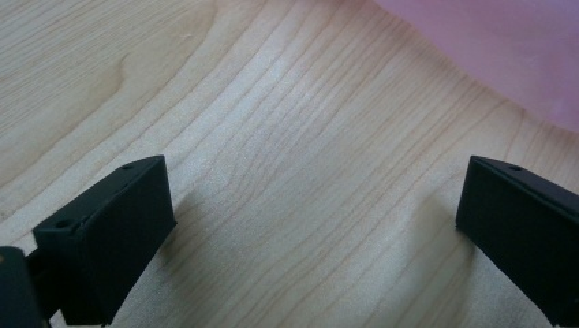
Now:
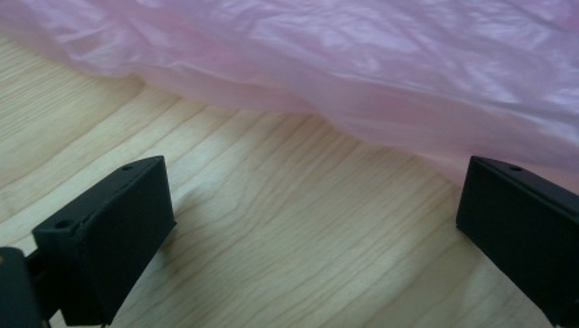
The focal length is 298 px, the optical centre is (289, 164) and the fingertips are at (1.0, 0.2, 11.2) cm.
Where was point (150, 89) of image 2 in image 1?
[130, 84]
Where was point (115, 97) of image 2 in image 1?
[94, 96]
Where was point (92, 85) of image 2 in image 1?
[73, 84]
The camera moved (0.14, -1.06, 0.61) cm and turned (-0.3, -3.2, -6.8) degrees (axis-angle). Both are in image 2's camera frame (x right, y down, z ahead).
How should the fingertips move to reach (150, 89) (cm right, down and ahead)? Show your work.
Match in image 1: (130, 84)
Lens distortion: small
Corrected for the turn = (130, 84) rotated by (0.3, 3.2, 6.8) degrees = (161, 68)
Disparity in y = 68 - 89 = -21 px
Pixels from centre = 68 - 164 = -96 px
Depth = (focal length × move down - pixels from centre × move ahead) / disparity = (298 × (-1.06) - (-96) × 0.61) / (-21) = (-315.88 - (-58.56)) / (-21) = -257.32 / (-21) = 12.3 cm
Right of the camera = (x - centre x) × depth / focal length = (150 - 289) × 12.3 / 298 = -5.7 cm
Down from the camera = (y - centre y) × depth / focal length = (89 - 164) × 12.3 / 298 = -3.1 cm
From the fingertips = (right, down, depth) - fingertips = (-5.7, -3.1, 12.3) - (1.0, 0.2, 11.2) = (-6.7, -3.3, 1.1) cm
If I closed now, would that point be between the fingertips? no
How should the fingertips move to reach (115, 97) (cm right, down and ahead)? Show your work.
Match in image 1: (94, 96)
Lens distortion: small
Corrected for the turn = (94, 96) rotated by (0.3, 3.2, 6.8) degrees = (126, 76)
Disparity in y = 76 - 97 = -21 px
Pixels from centre = 76 - 164 = -88 px
Depth = (focal length × move down - pixels from centre × move ahead) / disparity = (298 × (-1.06) - (-88) × 0.61) / (-21) = (-315.88 - (-53.68)) / (-21) = -262.2 / (-21) = 12.5 cm
Right of the camera = (x - centre x) × depth / focal length = (115 - 289) × 12.5 / 298 = -7.3 cm
Down from the camera = (y - centre y) × depth / focal length = (97 - 164) × 12.5 / 298 = -2.8 cm
From the fingertips = (right, down, depth) - fingertips = (-7.3, -2.8, 12.5) - (1.0, 0.2, 11.2) = (-8.3, -3.0, 1.3) cm
If I closed now, would that point be between the fingertips? no
